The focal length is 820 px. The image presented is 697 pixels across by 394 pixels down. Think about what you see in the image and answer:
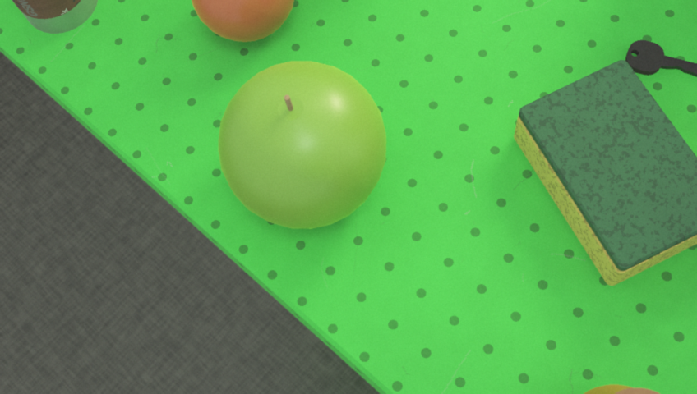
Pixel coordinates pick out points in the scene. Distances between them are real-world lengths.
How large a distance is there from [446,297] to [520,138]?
0.089 metres

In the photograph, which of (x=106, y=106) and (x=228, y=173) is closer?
(x=228, y=173)

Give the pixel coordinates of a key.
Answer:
[655,59]

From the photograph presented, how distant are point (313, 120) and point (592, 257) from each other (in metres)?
0.151

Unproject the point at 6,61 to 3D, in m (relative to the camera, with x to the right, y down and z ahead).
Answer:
(-0.636, -0.251, 1.518)

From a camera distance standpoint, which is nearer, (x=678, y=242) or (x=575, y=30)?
(x=678, y=242)

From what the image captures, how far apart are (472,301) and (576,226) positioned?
62 millimetres

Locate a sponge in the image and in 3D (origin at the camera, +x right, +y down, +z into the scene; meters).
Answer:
(614, 170), at (0.124, -0.012, 0.380)

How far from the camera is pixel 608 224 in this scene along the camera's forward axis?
1.216 feet

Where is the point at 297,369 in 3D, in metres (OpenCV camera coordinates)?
(-0.079, 0.265, 1.253)

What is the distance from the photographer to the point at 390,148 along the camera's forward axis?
1.408 feet

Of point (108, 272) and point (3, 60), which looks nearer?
point (108, 272)

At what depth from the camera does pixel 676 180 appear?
37.5cm

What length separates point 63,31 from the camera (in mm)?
476

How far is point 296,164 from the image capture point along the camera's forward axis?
1.166 ft

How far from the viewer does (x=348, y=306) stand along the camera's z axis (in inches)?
15.72

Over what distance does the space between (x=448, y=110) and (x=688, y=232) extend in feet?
0.445

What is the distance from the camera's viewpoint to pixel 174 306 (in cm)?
131.0

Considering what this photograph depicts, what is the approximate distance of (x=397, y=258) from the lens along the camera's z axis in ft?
1.333
